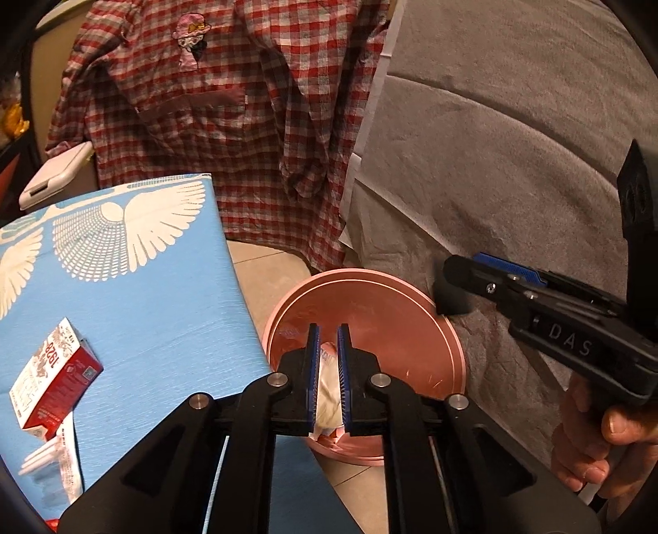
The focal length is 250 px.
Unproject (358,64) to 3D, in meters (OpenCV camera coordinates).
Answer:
(0.050, -0.355, 0.334)

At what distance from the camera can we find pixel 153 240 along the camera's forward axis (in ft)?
0.821

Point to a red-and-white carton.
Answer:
[54,390]

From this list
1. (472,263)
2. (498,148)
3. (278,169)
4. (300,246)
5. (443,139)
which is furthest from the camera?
(300,246)

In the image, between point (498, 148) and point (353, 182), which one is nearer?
point (498, 148)

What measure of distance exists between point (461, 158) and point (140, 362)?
386 mm

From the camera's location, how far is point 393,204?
1.186 feet

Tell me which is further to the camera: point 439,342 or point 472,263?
point 439,342

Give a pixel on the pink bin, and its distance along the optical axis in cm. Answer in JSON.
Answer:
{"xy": [446, 325], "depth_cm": 31.1}

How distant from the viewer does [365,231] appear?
425 mm

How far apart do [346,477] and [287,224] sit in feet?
2.002

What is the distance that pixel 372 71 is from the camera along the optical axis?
320mm

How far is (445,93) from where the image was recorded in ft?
0.765

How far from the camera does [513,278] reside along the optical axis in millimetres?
99

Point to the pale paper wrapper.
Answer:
(329, 394)

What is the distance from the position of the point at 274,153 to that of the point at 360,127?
0.747 ft

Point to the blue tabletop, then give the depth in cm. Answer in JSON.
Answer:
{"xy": [156, 304], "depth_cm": 19.9}

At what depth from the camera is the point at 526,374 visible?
213mm

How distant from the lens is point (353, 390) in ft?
0.247

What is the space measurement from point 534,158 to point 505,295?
0.184 meters

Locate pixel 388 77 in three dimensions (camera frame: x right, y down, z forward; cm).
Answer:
(8.8, -28.6, 29.3)
